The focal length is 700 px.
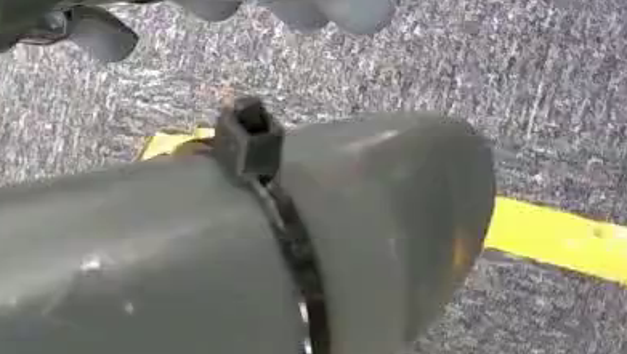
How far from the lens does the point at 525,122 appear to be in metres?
0.57

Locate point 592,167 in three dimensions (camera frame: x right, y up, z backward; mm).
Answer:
(204, 7, -556)

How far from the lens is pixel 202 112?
2.205ft

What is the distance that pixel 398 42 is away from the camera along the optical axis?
23.81 inches

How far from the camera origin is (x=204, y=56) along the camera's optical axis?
670mm

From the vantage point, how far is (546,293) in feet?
1.85

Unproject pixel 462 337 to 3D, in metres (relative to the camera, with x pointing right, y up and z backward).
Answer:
(0.118, -0.130, -0.586)

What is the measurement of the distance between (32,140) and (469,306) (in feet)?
1.61

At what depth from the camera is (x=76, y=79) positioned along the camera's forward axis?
725 millimetres

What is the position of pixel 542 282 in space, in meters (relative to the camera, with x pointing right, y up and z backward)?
(0.173, -0.082, -0.566)

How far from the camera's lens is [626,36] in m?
0.55

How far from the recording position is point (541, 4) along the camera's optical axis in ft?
1.86

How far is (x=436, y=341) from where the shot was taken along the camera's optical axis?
0.59m
